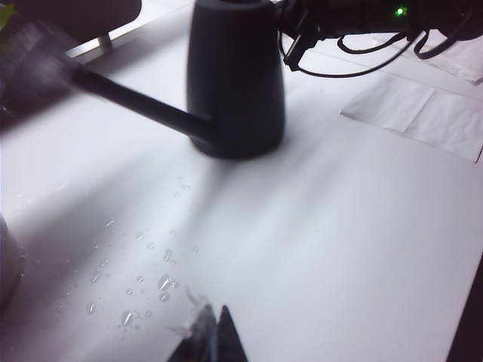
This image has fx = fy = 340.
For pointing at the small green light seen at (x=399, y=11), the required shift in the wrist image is up.
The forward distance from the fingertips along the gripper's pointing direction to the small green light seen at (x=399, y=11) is 32.3cm.
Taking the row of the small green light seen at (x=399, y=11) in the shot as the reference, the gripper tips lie below it.
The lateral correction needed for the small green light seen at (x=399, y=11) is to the right.
